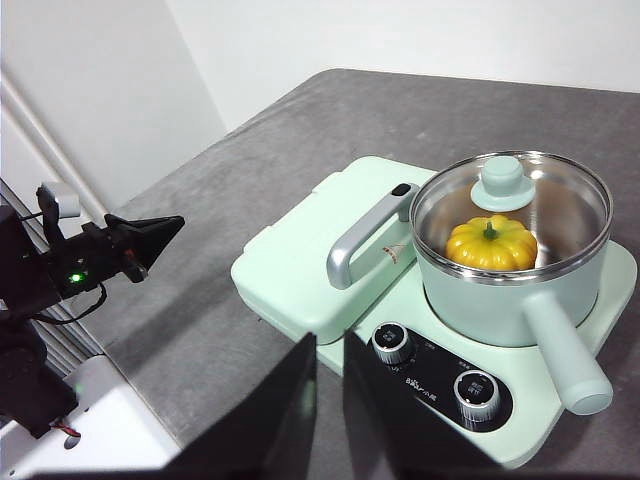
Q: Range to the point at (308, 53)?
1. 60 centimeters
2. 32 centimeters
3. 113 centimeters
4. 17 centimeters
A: 3.
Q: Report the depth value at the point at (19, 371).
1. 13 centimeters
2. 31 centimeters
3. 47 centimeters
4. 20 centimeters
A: 3.
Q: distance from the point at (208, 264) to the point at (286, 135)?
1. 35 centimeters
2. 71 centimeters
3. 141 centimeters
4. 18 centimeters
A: 1.
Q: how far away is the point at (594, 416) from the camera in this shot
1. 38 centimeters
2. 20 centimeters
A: 1.
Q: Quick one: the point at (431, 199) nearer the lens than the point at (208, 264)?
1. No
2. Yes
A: 2.
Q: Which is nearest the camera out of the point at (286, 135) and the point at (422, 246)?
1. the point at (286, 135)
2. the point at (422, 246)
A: 2.
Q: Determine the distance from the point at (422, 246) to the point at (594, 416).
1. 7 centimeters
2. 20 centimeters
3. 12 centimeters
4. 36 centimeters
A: 2.
